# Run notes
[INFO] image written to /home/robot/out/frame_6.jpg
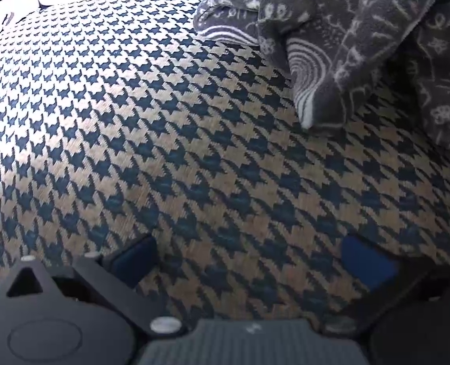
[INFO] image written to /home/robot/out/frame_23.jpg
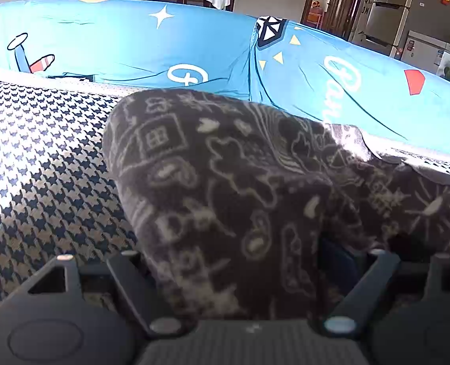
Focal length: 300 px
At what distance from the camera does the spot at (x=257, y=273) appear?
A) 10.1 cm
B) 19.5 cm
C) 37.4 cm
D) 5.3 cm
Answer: A) 10.1 cm
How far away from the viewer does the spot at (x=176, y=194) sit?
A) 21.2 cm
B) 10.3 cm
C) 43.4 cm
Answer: B) 10.3 cm
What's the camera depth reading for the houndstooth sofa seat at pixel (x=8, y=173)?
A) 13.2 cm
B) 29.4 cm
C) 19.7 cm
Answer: B) 29.4 cm
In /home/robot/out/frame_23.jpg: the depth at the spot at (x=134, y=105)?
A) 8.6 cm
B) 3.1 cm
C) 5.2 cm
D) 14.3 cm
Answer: D) 14.3 cm
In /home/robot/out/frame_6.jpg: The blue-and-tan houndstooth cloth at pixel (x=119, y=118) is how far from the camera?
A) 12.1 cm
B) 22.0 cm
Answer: B) 22.0 cm
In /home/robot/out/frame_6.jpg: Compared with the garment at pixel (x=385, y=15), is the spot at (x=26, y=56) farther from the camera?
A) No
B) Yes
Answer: B) Yes
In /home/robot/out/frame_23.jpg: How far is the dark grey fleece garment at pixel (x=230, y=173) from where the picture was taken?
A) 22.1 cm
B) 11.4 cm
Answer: B) 11.4 cm
